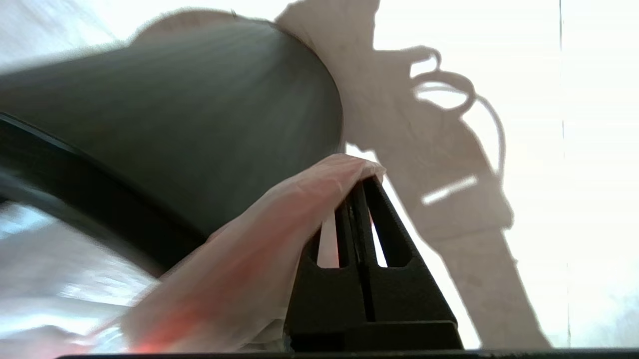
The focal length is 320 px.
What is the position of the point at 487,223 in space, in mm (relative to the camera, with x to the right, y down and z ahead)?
(212, 55, 408)

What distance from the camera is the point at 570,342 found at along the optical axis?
49.2 cm

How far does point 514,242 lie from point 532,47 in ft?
0.778

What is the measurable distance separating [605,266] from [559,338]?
145mm

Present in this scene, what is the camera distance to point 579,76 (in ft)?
1.064

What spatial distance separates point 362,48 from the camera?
33.6 centimetres

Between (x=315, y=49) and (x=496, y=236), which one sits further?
(x=496, y=236)

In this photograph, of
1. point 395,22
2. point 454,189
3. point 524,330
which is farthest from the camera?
point 524,330

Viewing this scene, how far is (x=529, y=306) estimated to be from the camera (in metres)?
0.462

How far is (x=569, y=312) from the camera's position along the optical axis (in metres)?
0.460

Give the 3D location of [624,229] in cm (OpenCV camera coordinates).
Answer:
(37.3, 6.0, 39.3)

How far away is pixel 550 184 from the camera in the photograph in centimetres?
37.8

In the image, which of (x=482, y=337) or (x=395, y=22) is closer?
(x=395, y=22)

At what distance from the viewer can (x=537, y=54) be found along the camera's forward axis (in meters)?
0.320

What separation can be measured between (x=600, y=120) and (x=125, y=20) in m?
0.518

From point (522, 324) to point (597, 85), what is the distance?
350 mm

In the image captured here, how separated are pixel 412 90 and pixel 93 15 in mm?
348

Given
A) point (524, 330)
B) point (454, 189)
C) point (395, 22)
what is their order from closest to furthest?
point (395, 22)
point (454, 189)
point (524, 330)

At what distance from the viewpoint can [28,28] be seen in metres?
0.343

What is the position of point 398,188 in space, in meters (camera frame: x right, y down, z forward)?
(0.097, 0.011, 0.402)

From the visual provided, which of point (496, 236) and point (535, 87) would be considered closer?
point (535, 87)

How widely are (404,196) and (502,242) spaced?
14.6 cm

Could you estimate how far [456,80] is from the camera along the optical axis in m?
0.339
